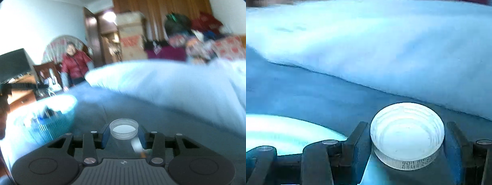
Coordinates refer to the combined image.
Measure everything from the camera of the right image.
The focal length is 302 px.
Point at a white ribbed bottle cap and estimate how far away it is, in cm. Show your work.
Pixel: (407, 136)
Edges: (407, 102), (407, 170)
Size in the image = 170 − 102 = 68 px
Physical size ≈ 3.3 cm
Distance = focal length × physical size ÷ size in the image = 302 × 3.3 ÷ 68 = 14.7 cm
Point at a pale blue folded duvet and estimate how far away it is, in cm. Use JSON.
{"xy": [483, 55], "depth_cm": 66.9}
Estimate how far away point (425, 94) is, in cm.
70.6
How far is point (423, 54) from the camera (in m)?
0.705
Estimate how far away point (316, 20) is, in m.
0.922
